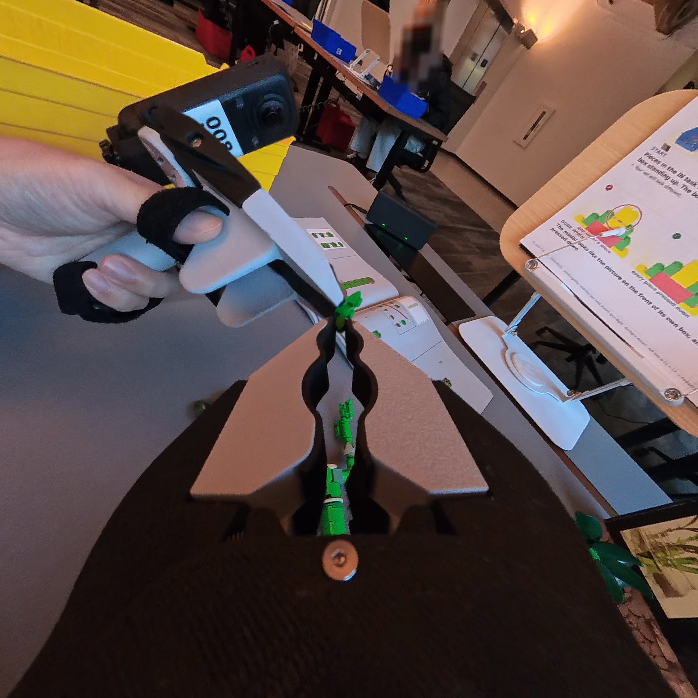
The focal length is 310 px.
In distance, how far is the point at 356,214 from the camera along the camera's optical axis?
59.1 centimetres

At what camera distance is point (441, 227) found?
128.53 inches

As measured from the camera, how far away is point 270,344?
295 millimetres

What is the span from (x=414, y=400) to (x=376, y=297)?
1.133ft

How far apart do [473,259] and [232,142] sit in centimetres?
326.5

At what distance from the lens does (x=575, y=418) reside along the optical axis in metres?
0.474

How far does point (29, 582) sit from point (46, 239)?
0.167 m

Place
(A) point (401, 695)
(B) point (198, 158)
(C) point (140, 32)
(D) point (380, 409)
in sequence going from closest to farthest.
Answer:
1. (A) point (401, 695)
2. (D) point (380, 409)
3. (B) point (198, 158)
4. (C) point (140, 32)

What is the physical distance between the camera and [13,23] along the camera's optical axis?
32.1 cm

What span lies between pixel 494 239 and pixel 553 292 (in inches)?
167.62

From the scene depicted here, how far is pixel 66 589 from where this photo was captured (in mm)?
146

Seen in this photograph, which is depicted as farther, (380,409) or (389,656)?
(380,409)

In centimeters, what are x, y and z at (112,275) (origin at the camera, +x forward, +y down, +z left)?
(15.9, -3.9, 12.4)

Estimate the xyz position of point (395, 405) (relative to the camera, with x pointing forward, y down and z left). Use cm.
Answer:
(8.6, 1.6, -1.3)

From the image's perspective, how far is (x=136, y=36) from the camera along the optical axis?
37.8 centimetres

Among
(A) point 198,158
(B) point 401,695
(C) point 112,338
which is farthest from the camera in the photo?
(C) point 112,338

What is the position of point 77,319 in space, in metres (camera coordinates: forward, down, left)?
(0.226, -0.023, 0.201)

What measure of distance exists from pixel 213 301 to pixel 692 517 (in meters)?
0.423

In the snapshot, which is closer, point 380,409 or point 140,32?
point 380,409

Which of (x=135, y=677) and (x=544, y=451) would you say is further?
(x=544, y=451)

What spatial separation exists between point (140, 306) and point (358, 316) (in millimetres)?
229

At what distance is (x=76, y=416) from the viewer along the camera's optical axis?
18.9 cm

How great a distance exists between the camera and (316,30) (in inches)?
84.80
